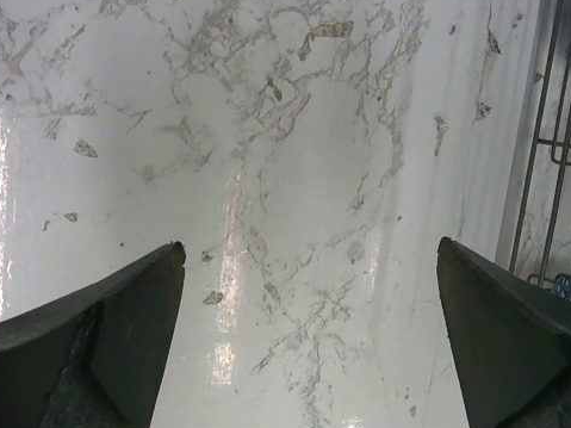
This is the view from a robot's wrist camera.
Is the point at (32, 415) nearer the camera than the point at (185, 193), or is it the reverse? The point at (32, 415).
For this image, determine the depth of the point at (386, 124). ~11.3 inches.
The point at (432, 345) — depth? ~13.2 inches.
